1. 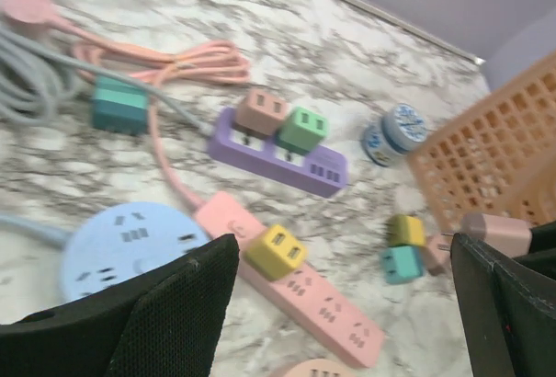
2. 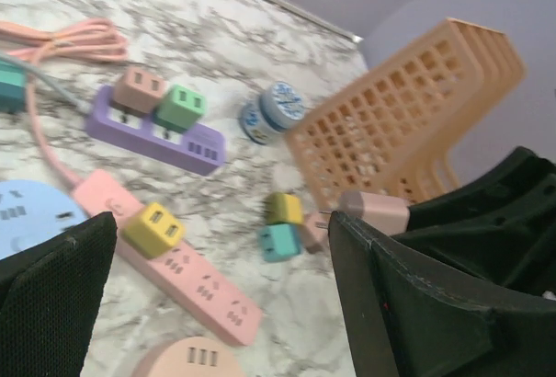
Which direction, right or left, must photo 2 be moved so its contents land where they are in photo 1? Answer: right
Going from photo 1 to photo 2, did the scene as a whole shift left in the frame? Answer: yes
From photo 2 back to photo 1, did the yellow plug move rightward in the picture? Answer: yes
